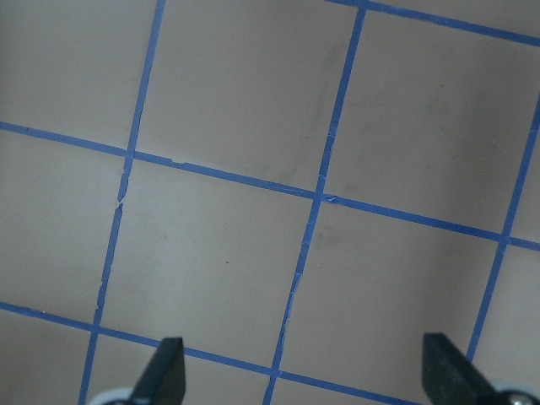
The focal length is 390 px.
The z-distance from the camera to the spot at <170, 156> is 0.497 meters.
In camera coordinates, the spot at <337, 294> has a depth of 0.501 meters.
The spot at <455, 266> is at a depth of 0.492 meters.
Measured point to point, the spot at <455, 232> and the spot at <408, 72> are 0.206 meters apart.
